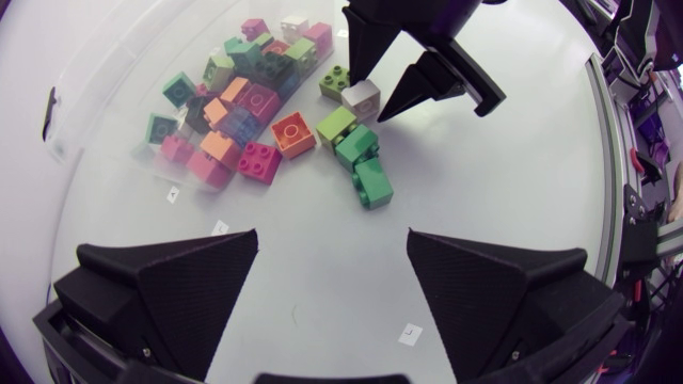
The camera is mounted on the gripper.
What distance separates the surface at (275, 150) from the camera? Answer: 0.216 meters
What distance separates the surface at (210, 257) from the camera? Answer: 0.061 meters
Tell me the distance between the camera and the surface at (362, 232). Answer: 0.198 meters
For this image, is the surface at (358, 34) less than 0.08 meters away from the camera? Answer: no
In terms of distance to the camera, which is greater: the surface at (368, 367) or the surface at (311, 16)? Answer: the surface at (311, 16)
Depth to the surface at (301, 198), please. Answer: 0.215 meters
